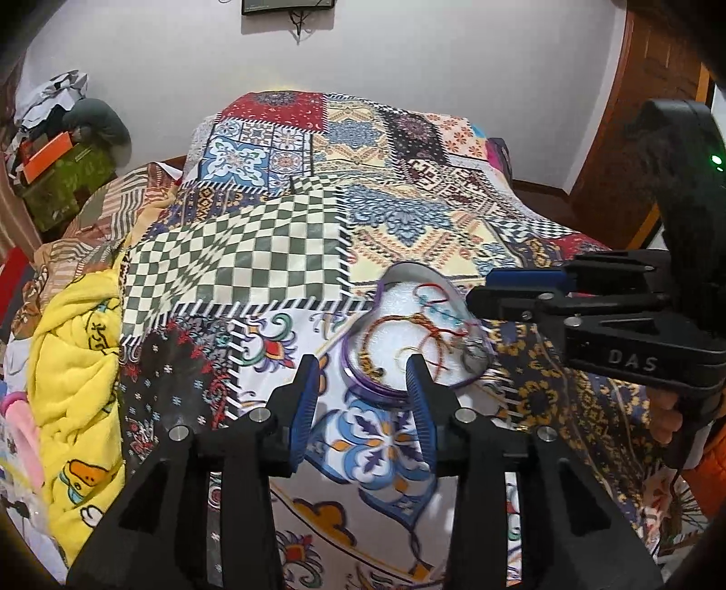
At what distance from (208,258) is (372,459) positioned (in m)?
0.213

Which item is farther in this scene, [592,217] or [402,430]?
[592,217]

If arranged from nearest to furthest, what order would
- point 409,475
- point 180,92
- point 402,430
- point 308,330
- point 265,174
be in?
point 409,475 → point 402,430 → point 308,330 → point 265,174 → point 180,92

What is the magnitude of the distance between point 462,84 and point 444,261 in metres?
1.469

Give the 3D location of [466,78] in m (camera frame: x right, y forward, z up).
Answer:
(0.547, 1.085, 1.142)

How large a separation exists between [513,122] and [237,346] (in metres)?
1.870

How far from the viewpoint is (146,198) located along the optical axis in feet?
2.005

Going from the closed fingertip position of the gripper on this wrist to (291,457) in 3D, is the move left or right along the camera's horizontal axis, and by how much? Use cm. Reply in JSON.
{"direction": "left", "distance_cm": 1.9}

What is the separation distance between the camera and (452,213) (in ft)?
0.951

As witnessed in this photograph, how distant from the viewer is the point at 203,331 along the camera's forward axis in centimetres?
18.3

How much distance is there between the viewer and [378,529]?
0.114 m

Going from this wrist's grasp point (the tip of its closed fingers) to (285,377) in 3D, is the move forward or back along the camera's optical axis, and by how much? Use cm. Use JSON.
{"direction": "forward", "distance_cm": 4.4}

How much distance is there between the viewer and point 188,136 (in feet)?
3.491

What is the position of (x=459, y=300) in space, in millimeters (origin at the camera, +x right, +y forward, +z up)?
(71, 199, -6)

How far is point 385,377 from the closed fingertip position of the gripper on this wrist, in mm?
41

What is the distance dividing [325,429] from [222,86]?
146.7cm

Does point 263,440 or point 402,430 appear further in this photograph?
point 402,430

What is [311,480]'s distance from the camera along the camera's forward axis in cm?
13.2

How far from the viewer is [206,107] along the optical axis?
98.2 cm

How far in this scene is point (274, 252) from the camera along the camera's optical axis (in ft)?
0.722

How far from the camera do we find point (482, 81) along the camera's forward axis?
1.100 m

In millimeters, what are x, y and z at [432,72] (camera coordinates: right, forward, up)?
(346, 1058, 1117)

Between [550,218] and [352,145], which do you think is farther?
[550,218]

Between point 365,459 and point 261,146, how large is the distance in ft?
1.780

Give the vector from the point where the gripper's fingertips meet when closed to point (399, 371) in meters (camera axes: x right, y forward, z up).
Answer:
(0.023, 0.040, -0.015)

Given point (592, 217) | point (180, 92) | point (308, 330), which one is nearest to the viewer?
point (308, 330)

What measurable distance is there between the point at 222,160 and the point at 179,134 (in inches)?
44.45
